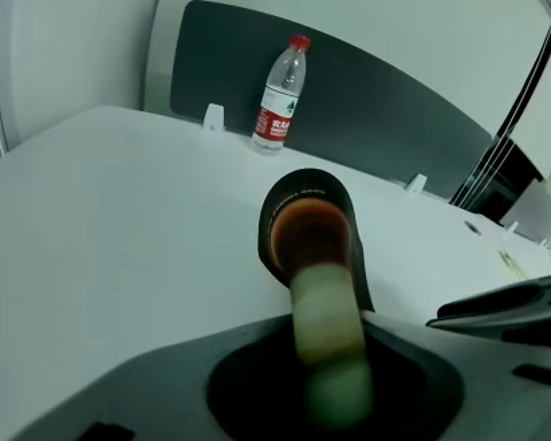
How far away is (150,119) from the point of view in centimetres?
39.9

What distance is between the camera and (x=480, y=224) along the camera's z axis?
45.2 cm

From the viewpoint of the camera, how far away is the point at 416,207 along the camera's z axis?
1.329 ft

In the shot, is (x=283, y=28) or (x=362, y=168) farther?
(x=362, y=168)

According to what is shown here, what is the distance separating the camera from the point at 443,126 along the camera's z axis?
338 mm

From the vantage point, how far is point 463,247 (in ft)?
1.06

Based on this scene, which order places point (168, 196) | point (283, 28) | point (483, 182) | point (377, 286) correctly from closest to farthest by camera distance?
point (377, 286) → point (168, 196) → point (283, 28) → point (483, 182)

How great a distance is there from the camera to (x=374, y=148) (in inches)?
16.22

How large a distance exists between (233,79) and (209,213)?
0.927ft

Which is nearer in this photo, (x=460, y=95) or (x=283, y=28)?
(x=283, y=28)

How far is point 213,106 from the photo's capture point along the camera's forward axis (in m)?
0.39

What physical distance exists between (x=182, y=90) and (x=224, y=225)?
1.086 ft

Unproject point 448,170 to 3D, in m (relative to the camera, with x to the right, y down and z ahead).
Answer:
(0.463, -0.134, 0.407)

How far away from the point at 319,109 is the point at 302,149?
0.10 metres

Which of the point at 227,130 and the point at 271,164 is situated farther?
the point at 227,130

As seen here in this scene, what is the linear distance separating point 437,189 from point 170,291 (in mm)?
636

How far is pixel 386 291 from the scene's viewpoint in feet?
0.71

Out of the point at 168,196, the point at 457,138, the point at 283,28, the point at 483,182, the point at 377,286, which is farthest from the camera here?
the point at 483,182

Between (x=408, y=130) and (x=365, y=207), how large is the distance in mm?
227

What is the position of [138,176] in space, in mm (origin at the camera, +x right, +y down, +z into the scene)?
(-194, -58, 266)

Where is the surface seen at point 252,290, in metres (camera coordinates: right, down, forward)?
(-0.023, 0.066, 0.191)

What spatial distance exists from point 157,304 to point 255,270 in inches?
3.74

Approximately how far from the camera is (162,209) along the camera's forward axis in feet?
0.78
